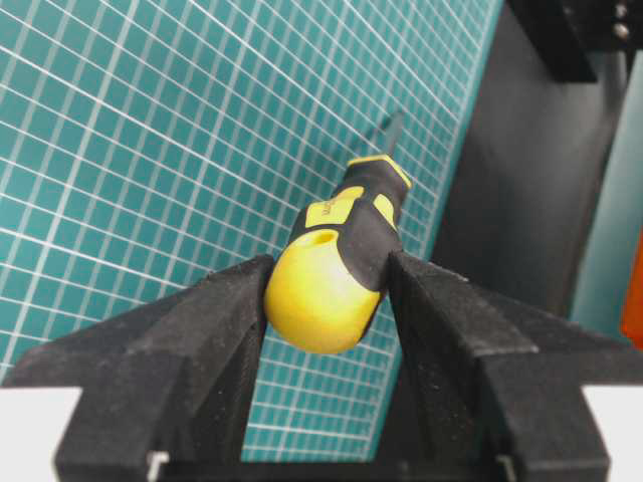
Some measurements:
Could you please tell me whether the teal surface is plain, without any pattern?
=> No, it is marked with a grid of pale lines.
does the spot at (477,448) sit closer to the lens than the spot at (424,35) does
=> Yes.
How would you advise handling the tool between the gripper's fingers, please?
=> Hold its handle firmly, tip pointing away.
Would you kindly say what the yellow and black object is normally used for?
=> It is normally used for tightening or loosening screws.
